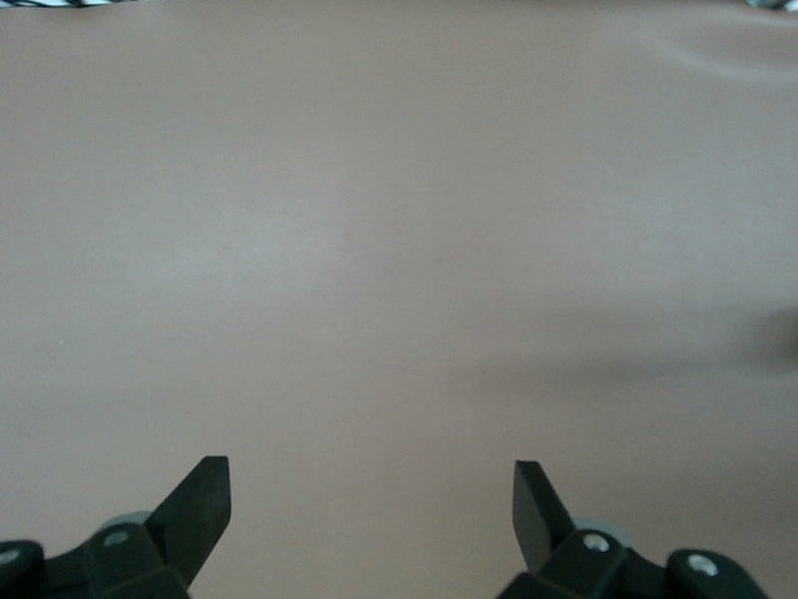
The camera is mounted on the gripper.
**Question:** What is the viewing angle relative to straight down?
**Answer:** 3°

